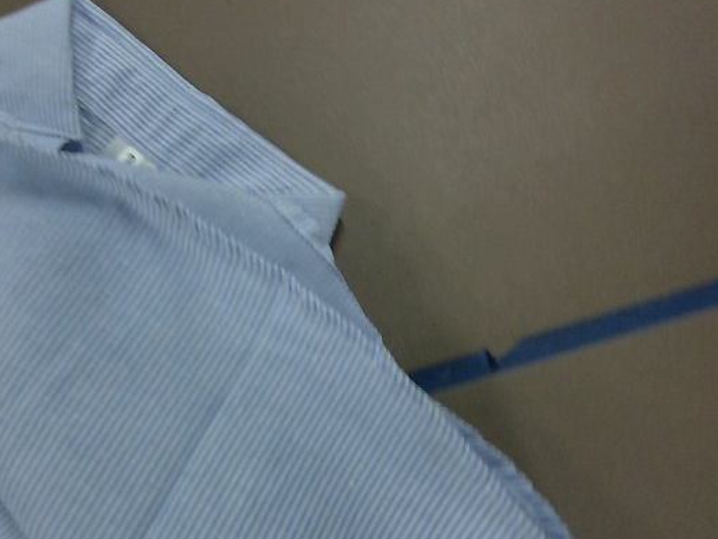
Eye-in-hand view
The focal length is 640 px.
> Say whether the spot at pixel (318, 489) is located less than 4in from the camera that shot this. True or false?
False.
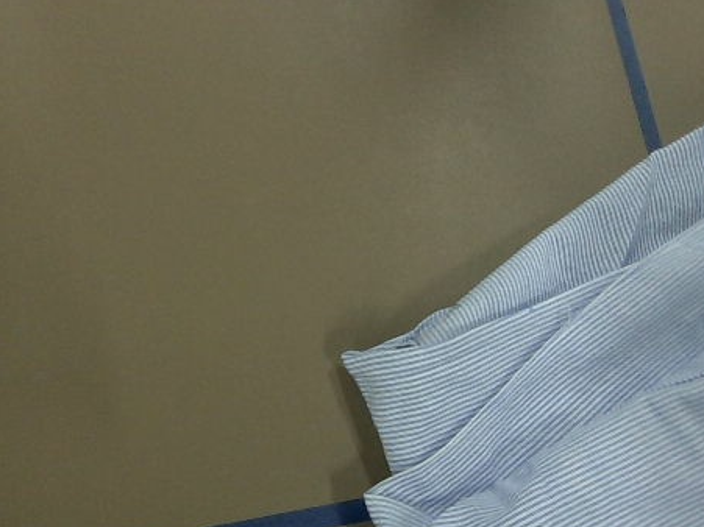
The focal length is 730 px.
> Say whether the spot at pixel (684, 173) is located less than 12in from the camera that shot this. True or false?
False.
